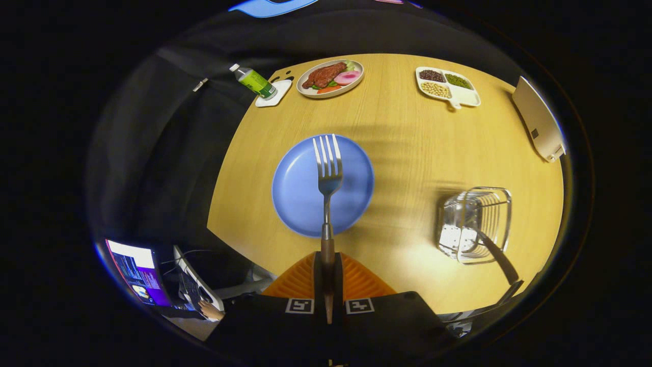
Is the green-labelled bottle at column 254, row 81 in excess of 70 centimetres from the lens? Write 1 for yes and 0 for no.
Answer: 0
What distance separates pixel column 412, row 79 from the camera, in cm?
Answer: 28.6 centimetres
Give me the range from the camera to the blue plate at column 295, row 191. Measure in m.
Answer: 0.323 metres
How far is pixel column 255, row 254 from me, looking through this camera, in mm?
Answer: 342 millimetres
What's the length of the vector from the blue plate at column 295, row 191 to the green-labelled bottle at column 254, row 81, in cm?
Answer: 41.8 centimetres
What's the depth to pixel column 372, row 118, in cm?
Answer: 30.6 centimetres
